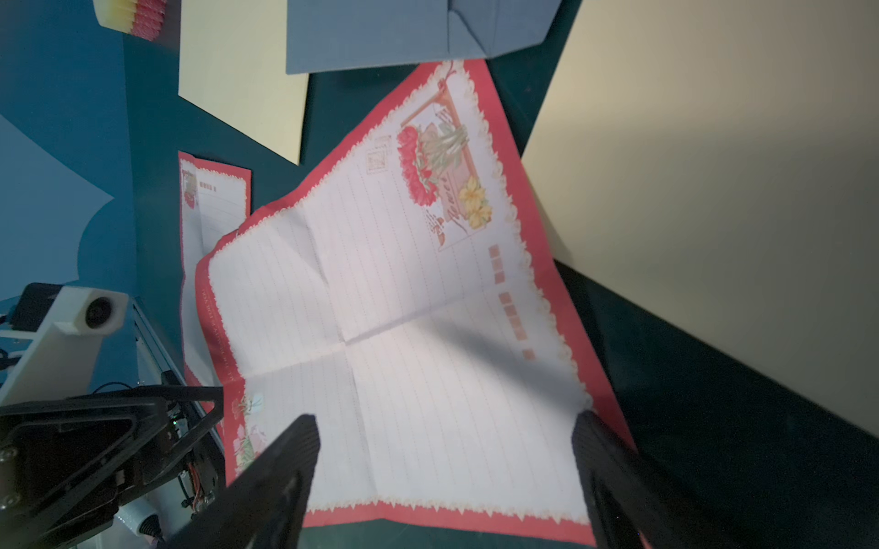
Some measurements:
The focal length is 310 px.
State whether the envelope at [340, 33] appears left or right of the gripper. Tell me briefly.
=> To line up with the envelope at [340, 33], the gripper must shift left.
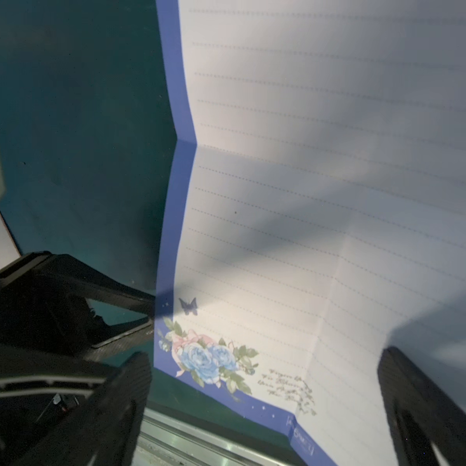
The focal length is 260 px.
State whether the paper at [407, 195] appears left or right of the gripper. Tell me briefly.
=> To line up with the paper at [407, 195], the gripper must shift right.
